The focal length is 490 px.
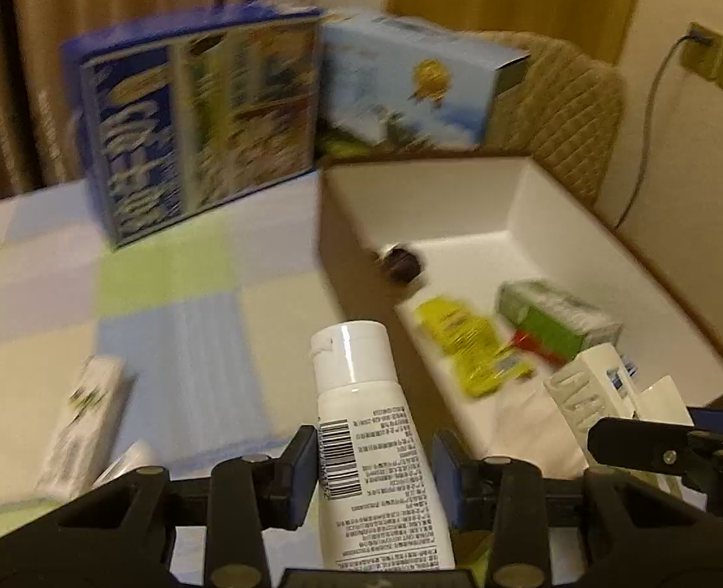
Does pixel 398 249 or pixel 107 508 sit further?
pixel 398 249

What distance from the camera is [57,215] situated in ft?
1.730

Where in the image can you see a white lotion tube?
(371, 429)

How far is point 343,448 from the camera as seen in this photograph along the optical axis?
0.138m

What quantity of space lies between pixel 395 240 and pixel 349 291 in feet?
0.471

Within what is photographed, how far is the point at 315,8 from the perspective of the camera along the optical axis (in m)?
0.484

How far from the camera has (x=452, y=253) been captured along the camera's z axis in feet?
1.776

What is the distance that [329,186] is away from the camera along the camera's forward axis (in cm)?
41.1

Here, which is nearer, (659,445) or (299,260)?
(659,445)

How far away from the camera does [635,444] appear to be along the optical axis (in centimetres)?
15.2

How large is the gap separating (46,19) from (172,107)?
1085mm

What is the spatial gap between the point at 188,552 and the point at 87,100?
38.6 centimetres

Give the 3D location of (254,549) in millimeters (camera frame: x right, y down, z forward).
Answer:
(-17, 39, 67)

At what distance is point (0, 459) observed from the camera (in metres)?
0.298

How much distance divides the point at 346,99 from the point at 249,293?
0.285 metres

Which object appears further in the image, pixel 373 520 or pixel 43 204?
pixel 43 204

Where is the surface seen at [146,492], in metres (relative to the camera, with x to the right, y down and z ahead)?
(-0.043, 0.038, 0.083)

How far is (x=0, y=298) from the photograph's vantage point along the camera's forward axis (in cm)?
41.9
